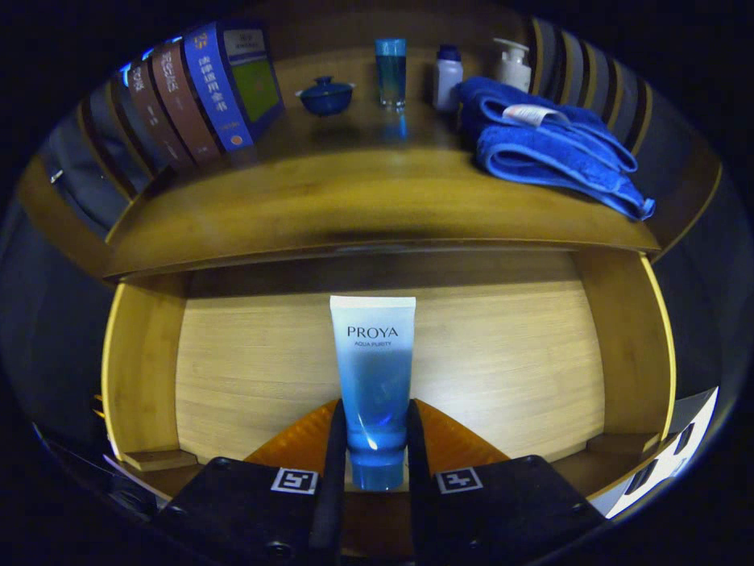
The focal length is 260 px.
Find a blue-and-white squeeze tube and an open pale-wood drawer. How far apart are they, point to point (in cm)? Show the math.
Blue-and-white squeeze tube: pixel (373, 380), depth ≈ 11.8 cm
Open pale-wood drawer: pixel (244, 363), depth ≈ 22.5 cm
Offset across the image ≈ 13.0 cm
Depth offset = 22.5 − 11.8 = 10.7 cm
Total distance = √(offset across the image² + depth offset²) = √(13.0² + 10.7²) = 16.8 cm
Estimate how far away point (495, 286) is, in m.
0.24
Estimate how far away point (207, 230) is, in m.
0.16
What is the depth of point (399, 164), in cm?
17.7
